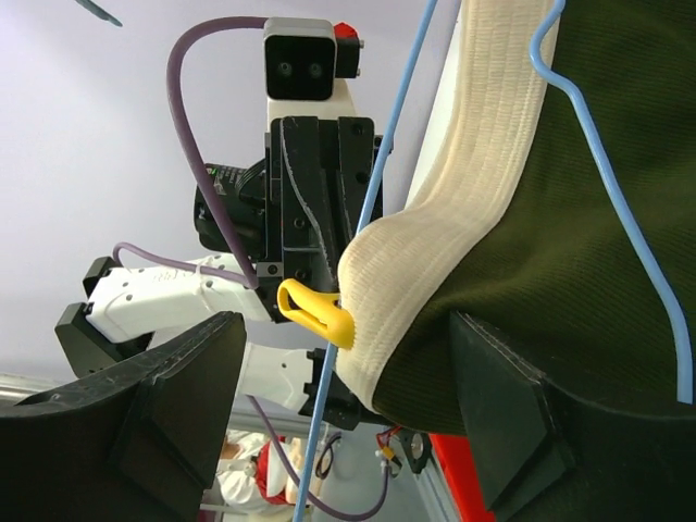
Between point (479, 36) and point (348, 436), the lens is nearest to point (479, 36).
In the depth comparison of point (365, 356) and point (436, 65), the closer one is point (365, 356).
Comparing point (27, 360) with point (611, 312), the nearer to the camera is point (611, 312).
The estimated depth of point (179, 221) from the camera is 74.4 centimetres.
